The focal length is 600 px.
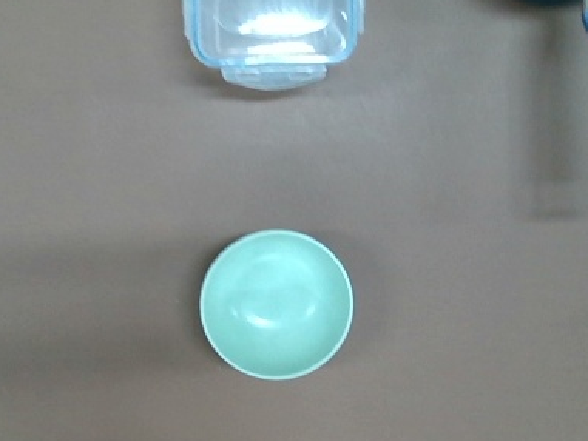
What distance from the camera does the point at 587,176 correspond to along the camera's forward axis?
1.929 ft

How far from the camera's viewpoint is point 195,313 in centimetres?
56.6

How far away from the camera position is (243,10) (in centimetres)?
48.6

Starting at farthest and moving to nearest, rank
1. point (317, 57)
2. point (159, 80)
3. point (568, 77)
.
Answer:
point (568, 77) → point (159, 80) → point (317, 57)

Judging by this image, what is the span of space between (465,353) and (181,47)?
1.298 ft

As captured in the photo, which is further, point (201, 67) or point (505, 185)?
point (505, 185)

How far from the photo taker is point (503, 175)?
0.58 m

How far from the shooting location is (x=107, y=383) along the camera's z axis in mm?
563

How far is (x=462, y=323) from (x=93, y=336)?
359 millimetres

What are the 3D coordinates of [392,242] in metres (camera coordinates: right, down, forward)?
(0.092, 0.022, 0.578)

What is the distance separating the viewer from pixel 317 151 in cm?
56.4

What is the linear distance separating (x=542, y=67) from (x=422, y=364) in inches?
11.63

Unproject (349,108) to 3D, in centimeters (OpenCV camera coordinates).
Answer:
(4.9, -10.0, 56.3)

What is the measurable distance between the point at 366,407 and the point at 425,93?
30.5 cm

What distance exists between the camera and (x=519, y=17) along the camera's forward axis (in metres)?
0.57

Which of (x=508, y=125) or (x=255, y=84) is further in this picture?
(x=508, y=125)

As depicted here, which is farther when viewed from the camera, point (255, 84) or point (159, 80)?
point (159, 80)

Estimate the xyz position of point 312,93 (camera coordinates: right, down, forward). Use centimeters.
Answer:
(1.5, -11.4, 55.8)

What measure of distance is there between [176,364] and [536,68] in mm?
431

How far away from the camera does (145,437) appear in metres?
0.57

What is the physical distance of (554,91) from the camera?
578 mm

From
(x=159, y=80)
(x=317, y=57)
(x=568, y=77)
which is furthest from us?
(x=568, y=77)

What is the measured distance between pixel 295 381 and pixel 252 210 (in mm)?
174
